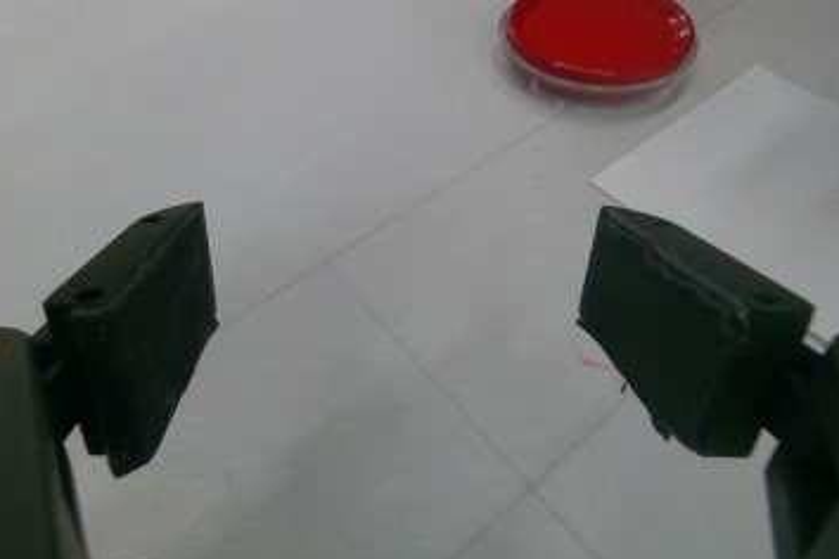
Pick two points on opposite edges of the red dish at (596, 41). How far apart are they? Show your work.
Real span ≈ 7.3 cm
Opposite edges: (508, 49), (695, 49)
Span in the image = 695 - 508 = 187 px
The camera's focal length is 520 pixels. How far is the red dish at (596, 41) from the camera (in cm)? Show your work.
Depth = focal length * real span / span in the image = 520 * 7.3 / 187 = 20.3 cm
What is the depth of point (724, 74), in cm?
21.5
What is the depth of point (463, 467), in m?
0.13
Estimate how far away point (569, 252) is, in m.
0.17
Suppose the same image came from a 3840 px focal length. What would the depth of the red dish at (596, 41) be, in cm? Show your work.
Depth = focal length * real span / span in the image = 3840 * 7.3 / 187 = 149.9 cm
